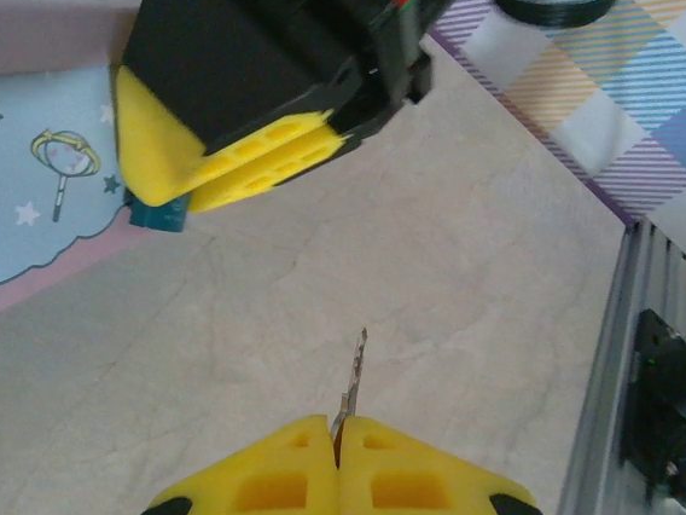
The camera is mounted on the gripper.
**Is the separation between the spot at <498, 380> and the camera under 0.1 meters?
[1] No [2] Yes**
1

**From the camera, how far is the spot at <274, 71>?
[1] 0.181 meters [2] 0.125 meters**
2

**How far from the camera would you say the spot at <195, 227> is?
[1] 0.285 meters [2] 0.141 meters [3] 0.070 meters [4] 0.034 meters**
1

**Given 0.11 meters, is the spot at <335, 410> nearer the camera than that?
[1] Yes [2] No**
2

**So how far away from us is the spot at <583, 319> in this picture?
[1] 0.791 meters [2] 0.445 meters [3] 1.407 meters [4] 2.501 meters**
2

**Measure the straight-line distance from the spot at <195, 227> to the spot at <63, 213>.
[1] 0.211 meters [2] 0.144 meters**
2

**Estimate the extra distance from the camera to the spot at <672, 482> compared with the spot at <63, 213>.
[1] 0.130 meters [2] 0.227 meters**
2

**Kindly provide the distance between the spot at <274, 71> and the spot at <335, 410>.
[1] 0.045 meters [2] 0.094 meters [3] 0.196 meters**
3

